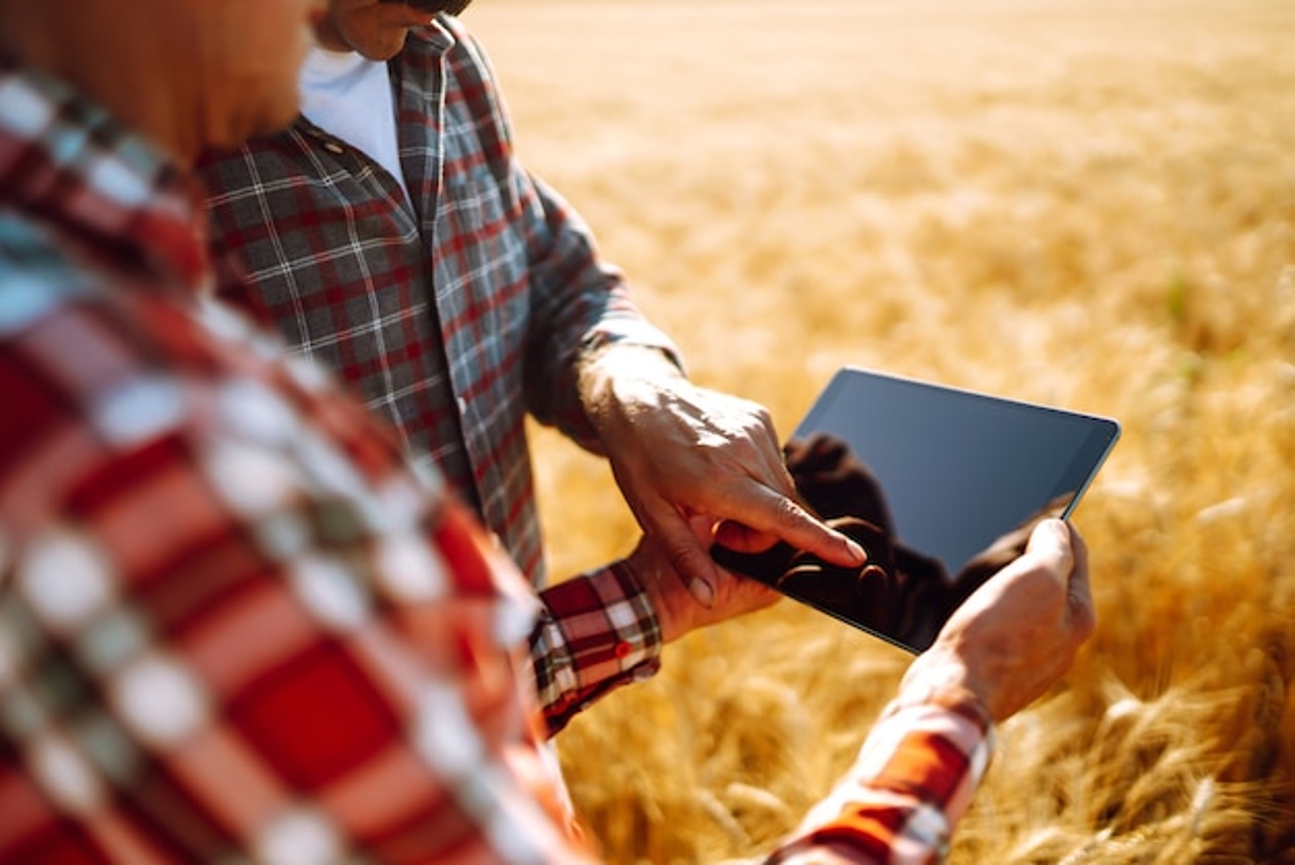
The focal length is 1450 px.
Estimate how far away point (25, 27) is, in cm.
58.3
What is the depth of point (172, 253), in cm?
58.7
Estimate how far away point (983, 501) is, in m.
0.954
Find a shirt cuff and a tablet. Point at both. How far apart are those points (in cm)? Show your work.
Shirt cuff: pixel (592, 642), depth ~ 94.7 cm
Tablet: pixel (923, 495), depth ~ 98.4 cm
Offset in the image plane ~ 24.2 cm
Depth offset = 98.4 - 94.7 = 3.7 cm
Total distance = sqrt(offset in the image plane**2 + depth offset**2) = sqrt(24.2**2 + 3.7**2) = 24.5 cm
